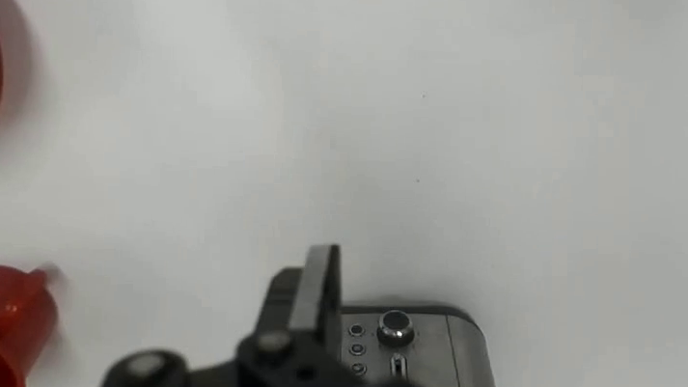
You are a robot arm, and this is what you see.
Which is closer to the camera if you compare the spot at <123, 302> and the spot at <385, 96>?
Answer: the spot at <385, 96>
Checking: how far is the spot at <371, 98> from my camera right now? Roughly is fine.
Answer: 48 centimetres
Distance between the toaster at <447, 354> and the spot at <583, 53> please
Roughly is fine.
Answer: 23 centimetres
Tell me the distance from the viewpoint to the toaster at <447, 354>. Roughly is fine.
Answer: 49 centimetres
I want the one farther from the camera, the spot at <583, 53> or the spot at <454, 295>.
Answer: the spot at <454, 295>
How far off is the spot at <464, 152> from whoever took this picture? Roughly is fine.
Answer: 49 centimetres
Judging from the image, how far is the spot at <123, 302> from the spot at <454, 295>? Roughly is fine.
Answer: 25 centimetres
